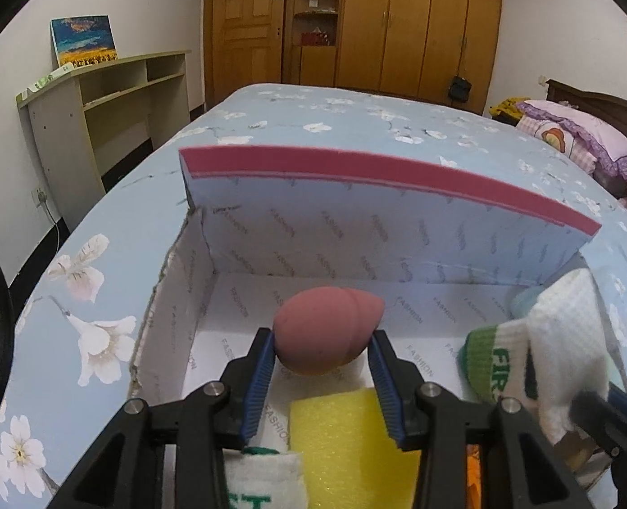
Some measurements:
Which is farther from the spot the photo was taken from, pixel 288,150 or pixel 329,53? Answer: pixel 329,53
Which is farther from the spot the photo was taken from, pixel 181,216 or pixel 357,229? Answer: pixel 181,216
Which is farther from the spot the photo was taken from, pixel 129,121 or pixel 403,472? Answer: pixel 129,121
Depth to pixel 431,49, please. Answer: about 75.4 inches
